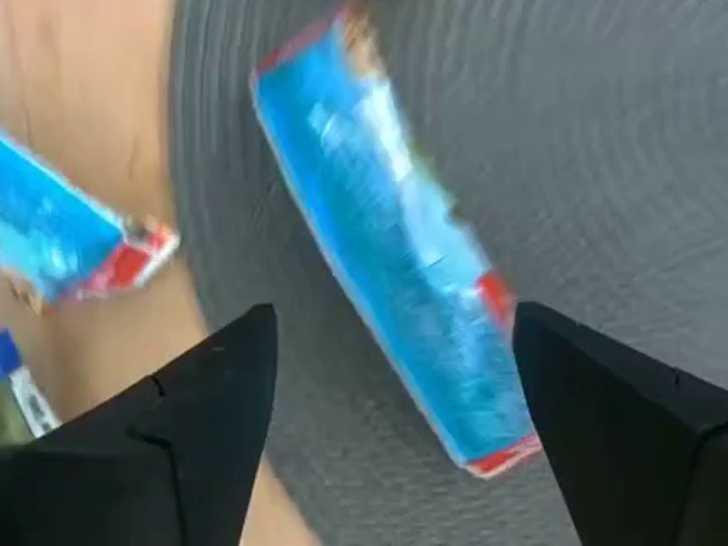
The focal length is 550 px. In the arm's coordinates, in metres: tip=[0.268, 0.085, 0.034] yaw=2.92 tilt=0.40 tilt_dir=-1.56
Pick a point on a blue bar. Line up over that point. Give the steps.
Blue bar: pixel (401, 303)
Spot straight below the gripper: (410, 317)
Gap right in the picture ≈ -0.002 m
Gap up in the picture ≈ 0.004 m
Picture right, in the arm's axes = (cos(yaw), sin(yaw)) = (cos(2.92), sin(2.92)) = (-0.976, 0.220)
Picture up, in the arm's axes = (-sin(yaw), cos(yaw)) = (-0.220, -0.976)
Move = gap right * picture right + gap up * picture up = -0.002 * (-0.976, 0.220) + 0.004 * (-0.220, -0.976) = (0.001, -0.004) m
Goal = tip + move = (0.268, 0.085) + (0.001, -0.004) = (0.269, 0.081) m
Distance to move = sqrt(0.001^2 + (-0.004)^2) = 0.004 m
Lined up before the move (within 0.02 m)? 0.004 < 0.02, so yes
